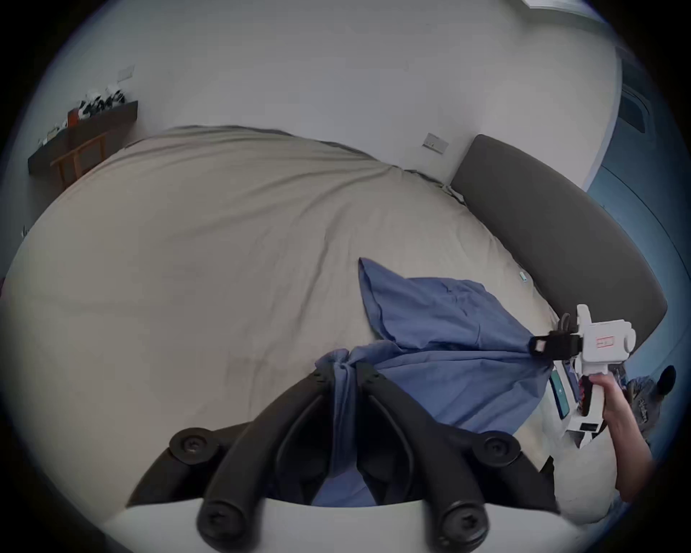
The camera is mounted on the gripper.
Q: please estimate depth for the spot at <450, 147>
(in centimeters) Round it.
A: Maybe 110 cm.
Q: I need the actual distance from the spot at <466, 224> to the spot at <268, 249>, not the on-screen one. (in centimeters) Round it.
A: It comes to 84 cm.
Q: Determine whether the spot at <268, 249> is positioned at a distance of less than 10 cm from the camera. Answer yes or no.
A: No
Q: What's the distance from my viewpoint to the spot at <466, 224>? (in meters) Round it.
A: 0.79 m or so.
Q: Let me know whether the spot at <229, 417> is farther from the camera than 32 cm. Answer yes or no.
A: No
